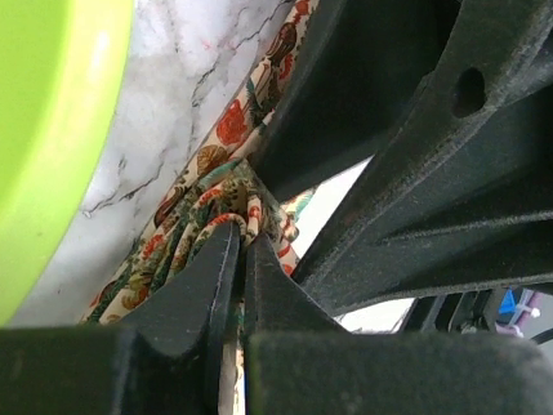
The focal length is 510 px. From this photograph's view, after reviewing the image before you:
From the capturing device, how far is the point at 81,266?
0.481 ft

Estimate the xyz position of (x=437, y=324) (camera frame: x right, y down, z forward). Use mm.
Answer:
(107, 77, 340)

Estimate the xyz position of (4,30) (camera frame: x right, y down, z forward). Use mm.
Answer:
(-34, -22, 61)

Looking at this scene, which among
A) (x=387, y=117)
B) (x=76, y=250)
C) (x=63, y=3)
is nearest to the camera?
(x=63, y=3)

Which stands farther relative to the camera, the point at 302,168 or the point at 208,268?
the point at 302,168

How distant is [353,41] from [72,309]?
11.3cm

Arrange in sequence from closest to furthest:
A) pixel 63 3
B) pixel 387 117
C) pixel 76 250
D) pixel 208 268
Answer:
pixel 63 3 < pixel 208 268 < pixel 76 250 < pixel 387 117

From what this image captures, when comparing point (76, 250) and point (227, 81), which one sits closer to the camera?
point (76, 250)

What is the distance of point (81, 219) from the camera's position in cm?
14.4

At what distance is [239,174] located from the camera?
163 mm

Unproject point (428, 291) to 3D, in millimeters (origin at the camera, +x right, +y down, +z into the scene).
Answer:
(41, 23, 140)

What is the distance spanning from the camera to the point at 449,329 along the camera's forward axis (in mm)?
337

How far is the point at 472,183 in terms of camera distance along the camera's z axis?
0.394 ft

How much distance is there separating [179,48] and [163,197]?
1.89 inches

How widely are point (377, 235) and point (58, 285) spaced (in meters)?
0.090

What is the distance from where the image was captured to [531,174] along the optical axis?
0.399ft

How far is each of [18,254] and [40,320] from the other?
0.097 meters

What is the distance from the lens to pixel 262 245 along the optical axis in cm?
13.1

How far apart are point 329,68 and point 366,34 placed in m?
0.014

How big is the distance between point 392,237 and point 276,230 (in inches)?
1.87

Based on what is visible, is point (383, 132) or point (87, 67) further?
point (383, 132)

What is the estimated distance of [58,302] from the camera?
0.144 meters

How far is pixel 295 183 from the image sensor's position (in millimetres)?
174
